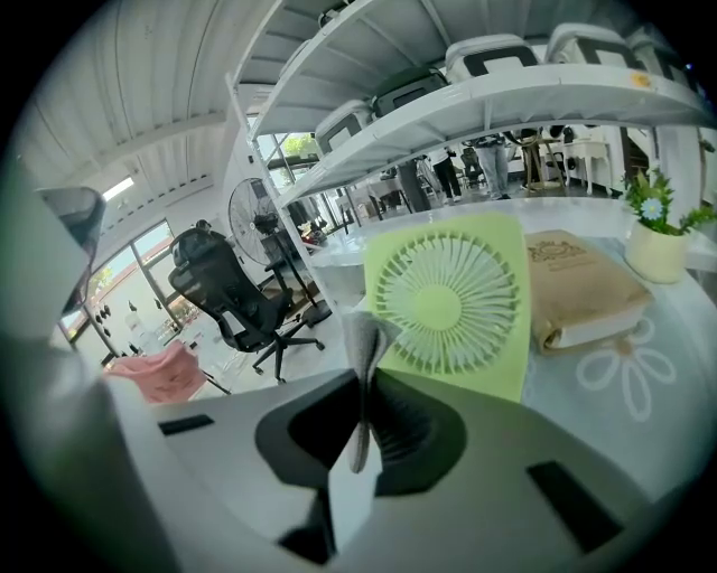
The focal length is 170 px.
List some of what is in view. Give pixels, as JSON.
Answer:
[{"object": "tan book", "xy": [583, 284]}, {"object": "small potted plant", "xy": [655, 236]}, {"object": "small grey cloth", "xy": [364, 336]}]

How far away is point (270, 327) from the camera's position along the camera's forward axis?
98.3 cm

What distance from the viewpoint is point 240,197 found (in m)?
2.97

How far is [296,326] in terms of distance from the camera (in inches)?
58.26

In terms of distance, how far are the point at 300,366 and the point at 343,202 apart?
2.07m

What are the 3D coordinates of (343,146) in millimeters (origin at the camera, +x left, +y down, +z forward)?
(65, -434, 442)

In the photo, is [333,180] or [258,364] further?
[258,364]

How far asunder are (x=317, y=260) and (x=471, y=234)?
2.930 feet

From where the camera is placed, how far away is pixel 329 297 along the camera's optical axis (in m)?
1.12

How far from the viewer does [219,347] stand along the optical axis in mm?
2024

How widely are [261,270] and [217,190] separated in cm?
201.0

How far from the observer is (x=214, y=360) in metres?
1.75

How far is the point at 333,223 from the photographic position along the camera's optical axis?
182.65 inches

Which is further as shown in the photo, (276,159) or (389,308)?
(276,159)

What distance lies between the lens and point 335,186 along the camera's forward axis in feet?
3.37

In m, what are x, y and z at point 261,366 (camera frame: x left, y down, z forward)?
(0.968, 0.785, 1.358)

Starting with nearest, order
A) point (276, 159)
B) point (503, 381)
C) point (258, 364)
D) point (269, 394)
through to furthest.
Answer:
point (269, 394) < point (503, 381) < point (258, 364) < point (276, 159)

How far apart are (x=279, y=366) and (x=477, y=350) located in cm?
135.3
